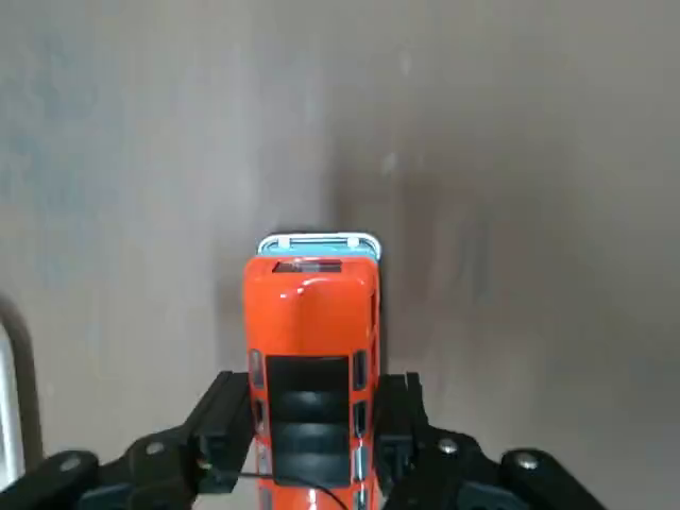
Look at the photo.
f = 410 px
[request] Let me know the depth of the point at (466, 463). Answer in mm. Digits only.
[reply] 95
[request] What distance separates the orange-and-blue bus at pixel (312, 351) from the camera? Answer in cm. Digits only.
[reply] 12.7
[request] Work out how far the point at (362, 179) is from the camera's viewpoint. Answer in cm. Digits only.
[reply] 17.4
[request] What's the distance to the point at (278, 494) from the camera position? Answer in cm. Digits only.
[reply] 13.8
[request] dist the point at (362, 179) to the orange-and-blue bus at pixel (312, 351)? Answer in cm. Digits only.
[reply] 8.0
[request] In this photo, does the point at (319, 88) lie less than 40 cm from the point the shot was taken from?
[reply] Yes
